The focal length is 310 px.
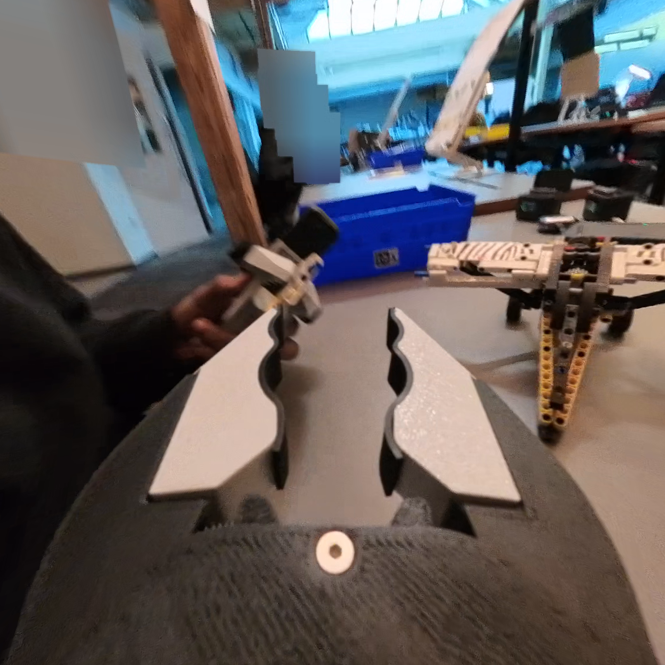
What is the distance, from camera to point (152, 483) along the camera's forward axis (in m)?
0.06

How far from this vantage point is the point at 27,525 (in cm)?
19.3

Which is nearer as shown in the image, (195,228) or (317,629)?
(317,629)

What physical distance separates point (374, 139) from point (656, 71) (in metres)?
4.98

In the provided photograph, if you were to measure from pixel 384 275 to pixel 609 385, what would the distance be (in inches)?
13.54

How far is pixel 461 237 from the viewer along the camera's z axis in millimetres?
502

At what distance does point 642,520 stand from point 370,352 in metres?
0.23

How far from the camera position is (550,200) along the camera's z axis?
616 mm

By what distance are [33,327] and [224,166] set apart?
1.78 meters

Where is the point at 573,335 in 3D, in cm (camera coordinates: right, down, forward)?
(17.4, 0.3, 22.4)

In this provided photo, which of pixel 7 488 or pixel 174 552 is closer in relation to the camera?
pixel 174 552

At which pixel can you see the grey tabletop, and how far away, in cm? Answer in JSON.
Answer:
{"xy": [610, 427], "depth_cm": 21.9}

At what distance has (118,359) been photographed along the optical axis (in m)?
0.31

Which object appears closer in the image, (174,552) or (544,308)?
(174,552)

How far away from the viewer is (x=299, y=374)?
13.02 inches

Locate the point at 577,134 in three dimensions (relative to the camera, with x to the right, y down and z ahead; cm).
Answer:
(171.6, -138.9, 218.4)

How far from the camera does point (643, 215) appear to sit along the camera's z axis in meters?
0.59

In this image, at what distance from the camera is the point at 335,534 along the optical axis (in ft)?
0.17
